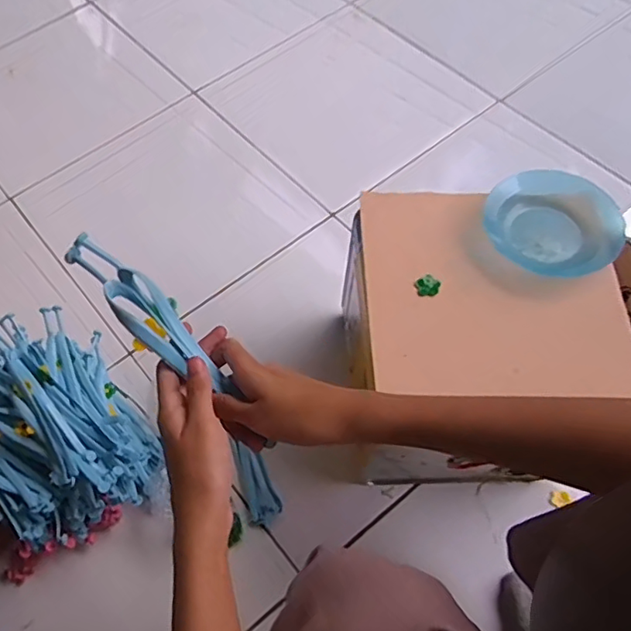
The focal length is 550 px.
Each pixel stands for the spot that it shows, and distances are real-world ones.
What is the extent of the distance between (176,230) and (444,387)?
2.017 feet

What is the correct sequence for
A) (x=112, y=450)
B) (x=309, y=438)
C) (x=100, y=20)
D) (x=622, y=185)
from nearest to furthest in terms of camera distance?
(x=309, y=438) < (x=112, y=450) < (x=622, y=185) < (x=100, y=20)

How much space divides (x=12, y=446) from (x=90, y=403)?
101 mm

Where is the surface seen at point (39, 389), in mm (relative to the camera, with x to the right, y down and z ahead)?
(-314, 85, 590)

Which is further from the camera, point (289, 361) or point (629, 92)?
point (629, 92)

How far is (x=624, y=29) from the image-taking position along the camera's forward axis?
3.830 ft

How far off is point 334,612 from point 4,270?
79.8cm

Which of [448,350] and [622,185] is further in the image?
[622,185]

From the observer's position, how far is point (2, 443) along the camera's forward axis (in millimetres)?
599

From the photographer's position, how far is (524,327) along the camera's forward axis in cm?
54.3

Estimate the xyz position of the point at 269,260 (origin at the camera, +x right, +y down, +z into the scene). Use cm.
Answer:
(-8.5, -9.1, 96.4)

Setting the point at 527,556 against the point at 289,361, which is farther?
the point at 289,361

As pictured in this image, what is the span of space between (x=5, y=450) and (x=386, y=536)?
0.457 m

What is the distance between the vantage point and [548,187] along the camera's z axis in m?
0.607

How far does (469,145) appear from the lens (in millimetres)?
1122

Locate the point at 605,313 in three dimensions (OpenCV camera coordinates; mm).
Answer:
(259, 2, 540)

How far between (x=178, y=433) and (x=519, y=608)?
470 millimetres

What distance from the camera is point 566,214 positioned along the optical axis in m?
0.601

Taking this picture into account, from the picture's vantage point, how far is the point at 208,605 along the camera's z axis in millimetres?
307

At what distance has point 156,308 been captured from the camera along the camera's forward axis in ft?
1.252

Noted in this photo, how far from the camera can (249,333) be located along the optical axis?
3.252ft

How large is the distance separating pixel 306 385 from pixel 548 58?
123.2 centimetres

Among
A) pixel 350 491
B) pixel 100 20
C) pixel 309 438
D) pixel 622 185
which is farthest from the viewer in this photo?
pixel 100 20
